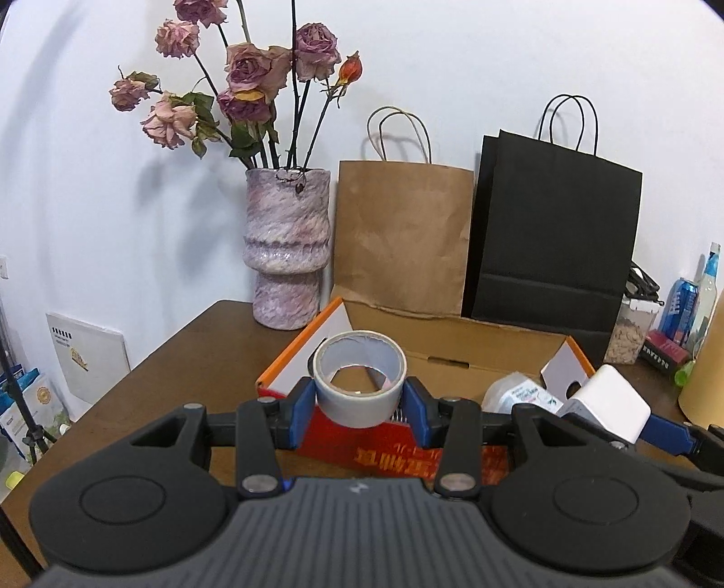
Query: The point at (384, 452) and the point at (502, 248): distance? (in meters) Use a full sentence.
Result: distance from the point at (384, 452) to the point at (502, 248) is roughly 0.306 meters
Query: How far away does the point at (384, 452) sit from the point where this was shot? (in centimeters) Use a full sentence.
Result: The distance between the lens and the point at (384, 452) is 24.4 centimeters.
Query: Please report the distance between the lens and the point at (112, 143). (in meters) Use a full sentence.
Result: The range from the camera to the point at (112, 143) is 0.532 meters.
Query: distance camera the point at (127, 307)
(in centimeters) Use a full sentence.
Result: The point at (127, 307) lies at roughly 67.2 centimeters from the camera.
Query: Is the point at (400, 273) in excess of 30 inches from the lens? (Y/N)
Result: N
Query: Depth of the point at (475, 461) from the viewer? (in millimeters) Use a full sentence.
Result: The range from the camera to the point at (475, 461) is 67 millimeters.
